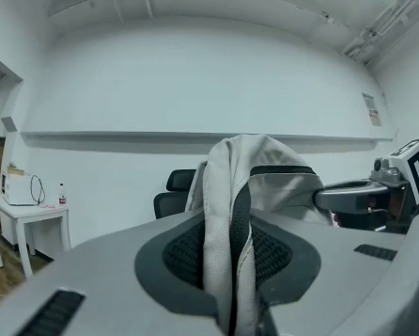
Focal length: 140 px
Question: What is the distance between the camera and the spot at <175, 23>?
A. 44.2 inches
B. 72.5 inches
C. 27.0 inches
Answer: A

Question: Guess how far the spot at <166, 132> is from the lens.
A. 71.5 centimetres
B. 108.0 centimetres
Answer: B

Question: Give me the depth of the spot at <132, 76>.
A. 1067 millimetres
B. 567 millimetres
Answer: A

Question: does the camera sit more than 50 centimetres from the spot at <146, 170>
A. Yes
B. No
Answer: A

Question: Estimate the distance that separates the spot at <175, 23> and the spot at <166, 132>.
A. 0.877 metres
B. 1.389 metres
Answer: B

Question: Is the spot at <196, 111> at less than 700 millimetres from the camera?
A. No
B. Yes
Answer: A

